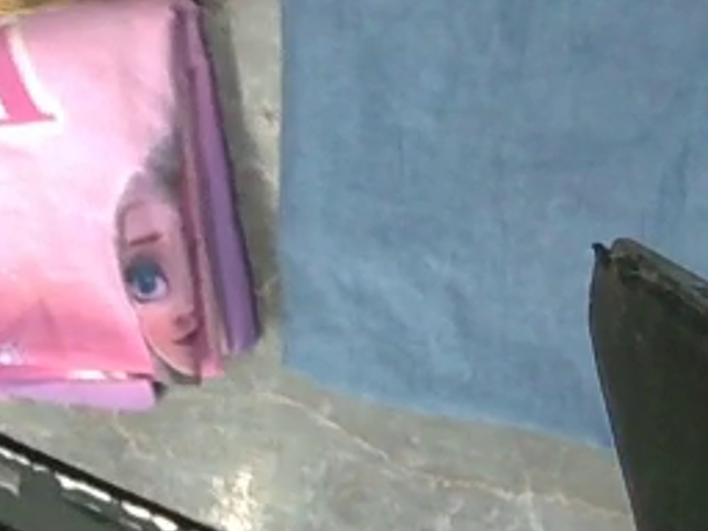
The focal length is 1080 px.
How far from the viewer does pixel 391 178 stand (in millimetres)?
360

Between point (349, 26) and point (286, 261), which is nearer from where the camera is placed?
point (349, 26)

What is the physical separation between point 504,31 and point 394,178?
0.063 metres

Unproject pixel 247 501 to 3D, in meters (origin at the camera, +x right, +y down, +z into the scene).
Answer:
(-0.045, 0.098, 0.461)

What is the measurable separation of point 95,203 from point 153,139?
0.108 feet

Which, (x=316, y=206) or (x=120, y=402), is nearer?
(x=316, y=206)

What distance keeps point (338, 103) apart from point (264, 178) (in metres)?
0.065

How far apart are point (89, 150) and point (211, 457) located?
0.149 meters

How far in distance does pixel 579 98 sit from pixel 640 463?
0.213 meters

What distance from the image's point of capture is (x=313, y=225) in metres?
0.375

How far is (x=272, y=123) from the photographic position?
396 mm

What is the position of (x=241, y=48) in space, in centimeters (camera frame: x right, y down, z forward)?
(-4.1, -8.0, 39.0)

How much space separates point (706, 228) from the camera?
337 mm

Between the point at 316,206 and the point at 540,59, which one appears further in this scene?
the point at 316,206

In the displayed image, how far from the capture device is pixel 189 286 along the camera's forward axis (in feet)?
1.260

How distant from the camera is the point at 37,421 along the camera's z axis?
48.5 cm

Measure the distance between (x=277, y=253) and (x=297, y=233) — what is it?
1.7 centimetres

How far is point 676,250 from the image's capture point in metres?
0.342

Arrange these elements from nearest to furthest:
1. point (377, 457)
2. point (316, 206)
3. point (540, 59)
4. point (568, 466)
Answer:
1. point (540, 59)
2. point (316, 206)
3. point (568, 466)
4. point (377, 457)

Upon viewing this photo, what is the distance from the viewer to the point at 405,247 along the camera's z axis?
0.368m

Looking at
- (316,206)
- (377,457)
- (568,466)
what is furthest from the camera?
(377,457)

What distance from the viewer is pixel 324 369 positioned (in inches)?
15.85

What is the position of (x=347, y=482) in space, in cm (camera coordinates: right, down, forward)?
(-0.3, 8.5, 44.1)
